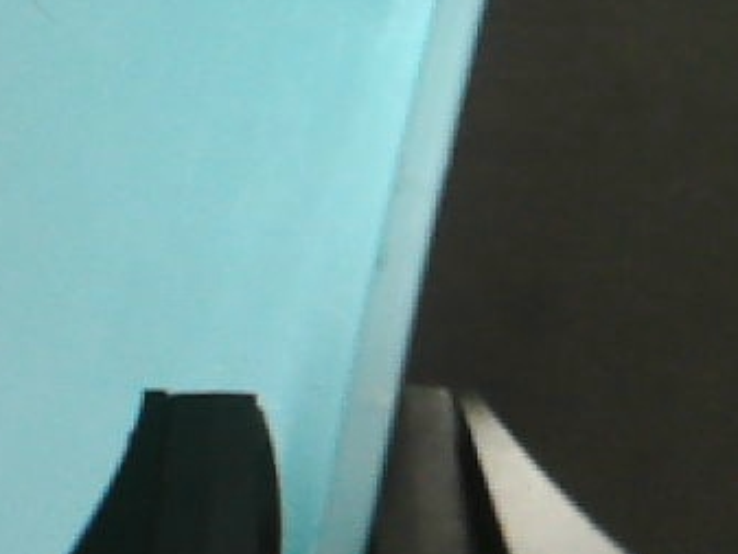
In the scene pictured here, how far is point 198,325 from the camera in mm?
185

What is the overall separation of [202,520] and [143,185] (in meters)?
0.115

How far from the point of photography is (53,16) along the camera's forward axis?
0.664 feet

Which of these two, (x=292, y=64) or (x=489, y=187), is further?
(x=489, y=187)

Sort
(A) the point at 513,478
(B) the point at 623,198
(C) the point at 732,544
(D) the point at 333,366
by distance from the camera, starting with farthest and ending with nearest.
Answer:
(B) the point at 623,198, (C) the point at 732,544, (D) the point at 333,366, (A) the point at 513,478

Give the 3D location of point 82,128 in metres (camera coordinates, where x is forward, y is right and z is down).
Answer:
(0.198, -0.054, -0.028)

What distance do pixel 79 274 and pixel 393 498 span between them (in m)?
0.110

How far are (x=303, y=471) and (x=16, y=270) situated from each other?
7.1 centimetres

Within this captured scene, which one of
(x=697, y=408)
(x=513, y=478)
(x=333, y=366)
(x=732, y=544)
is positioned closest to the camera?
(x=513, y=478)

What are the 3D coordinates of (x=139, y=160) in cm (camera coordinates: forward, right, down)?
(19.7, -4.3, -2.1)

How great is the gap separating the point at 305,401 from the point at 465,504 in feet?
0.249

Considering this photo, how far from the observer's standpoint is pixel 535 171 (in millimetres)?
691

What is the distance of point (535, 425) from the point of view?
0.574 metres

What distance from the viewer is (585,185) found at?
0.678m

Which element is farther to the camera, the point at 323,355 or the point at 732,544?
the point at 732,544

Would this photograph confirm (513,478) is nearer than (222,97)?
Yes

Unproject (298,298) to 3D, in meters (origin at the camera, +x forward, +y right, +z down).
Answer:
(0.183, -0.012, 0.004)

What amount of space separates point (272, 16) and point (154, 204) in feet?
0.140

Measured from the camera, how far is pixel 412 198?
12.2 centimetres

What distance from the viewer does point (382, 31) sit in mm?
198

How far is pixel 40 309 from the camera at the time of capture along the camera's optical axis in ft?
0.623

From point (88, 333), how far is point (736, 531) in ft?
1.344

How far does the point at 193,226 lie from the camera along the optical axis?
0.193m
